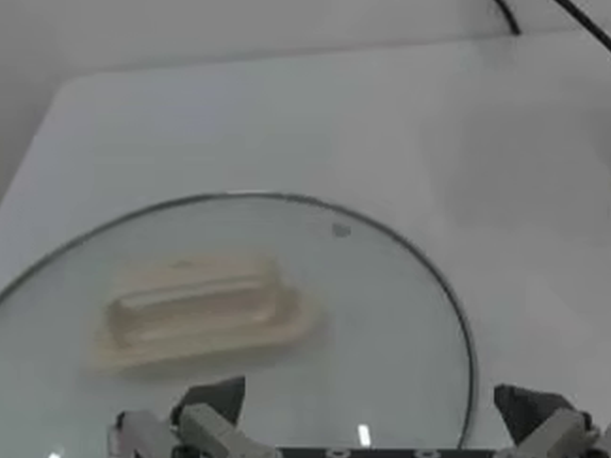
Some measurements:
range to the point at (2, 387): 34 centimeters
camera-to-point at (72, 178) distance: 49 centimeters
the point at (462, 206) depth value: 43 centimeters
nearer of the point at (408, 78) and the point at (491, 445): the point at (491, 445)
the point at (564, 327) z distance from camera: 34 centimeters
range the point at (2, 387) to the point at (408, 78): 42 centimeters
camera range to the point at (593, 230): 40 centimeters
